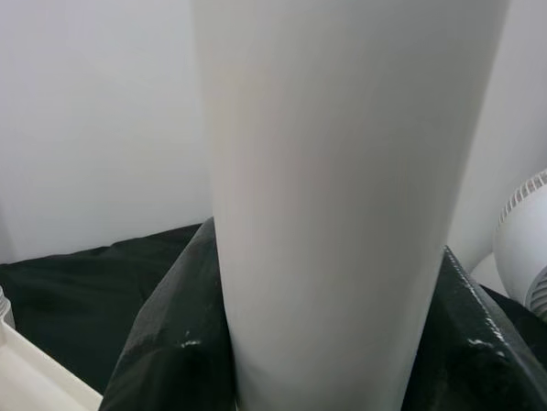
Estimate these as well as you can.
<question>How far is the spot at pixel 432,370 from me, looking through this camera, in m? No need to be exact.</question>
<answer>I'd estimate 0.06 meters.</answer>
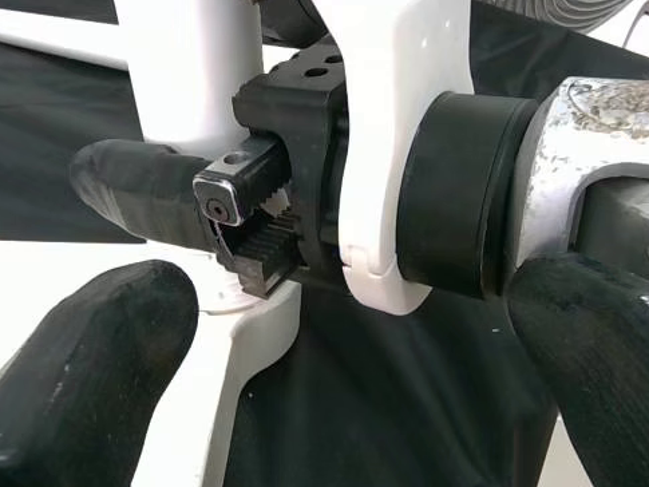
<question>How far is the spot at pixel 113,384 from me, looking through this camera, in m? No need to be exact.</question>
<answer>I'd estimate 0.07 meters.</answer>
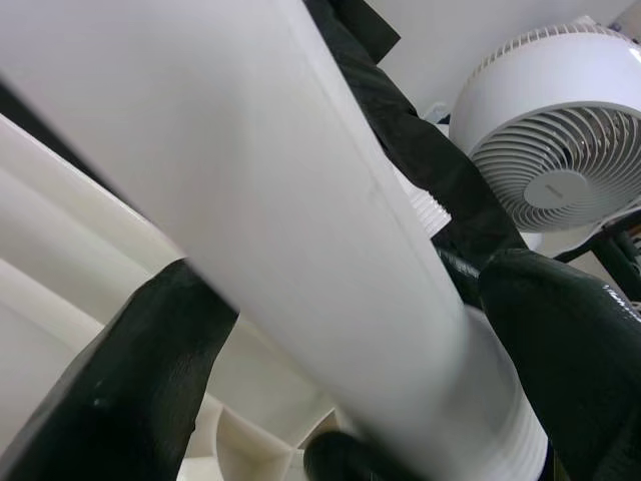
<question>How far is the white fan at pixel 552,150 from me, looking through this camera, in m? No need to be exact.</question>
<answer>I'd estimate 0.54 meters.</answer>
